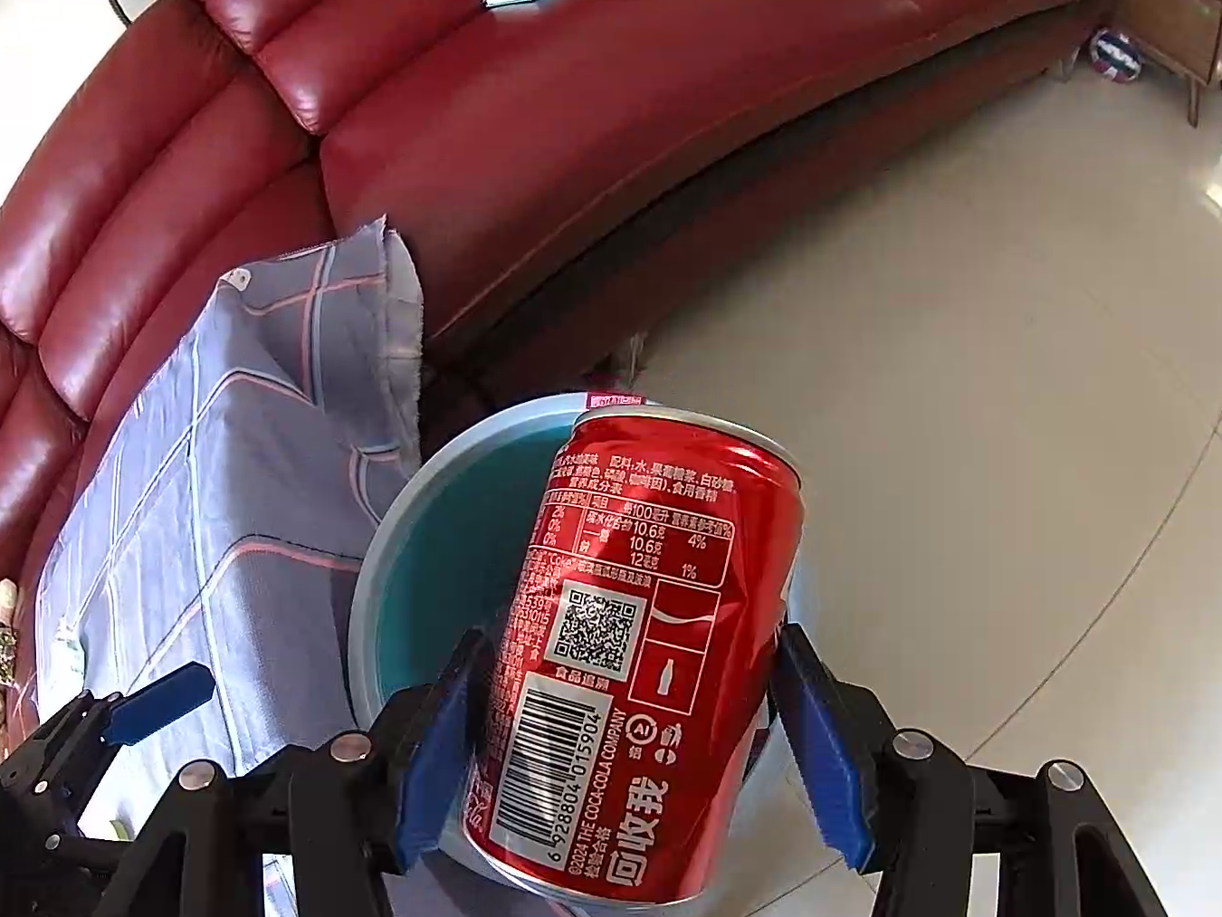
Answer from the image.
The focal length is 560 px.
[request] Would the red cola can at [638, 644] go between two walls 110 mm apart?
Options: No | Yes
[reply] Yes
